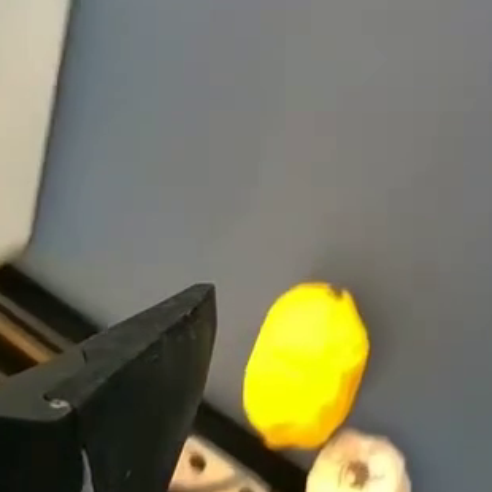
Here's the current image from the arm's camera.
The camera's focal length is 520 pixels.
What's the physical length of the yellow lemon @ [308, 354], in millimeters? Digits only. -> 67
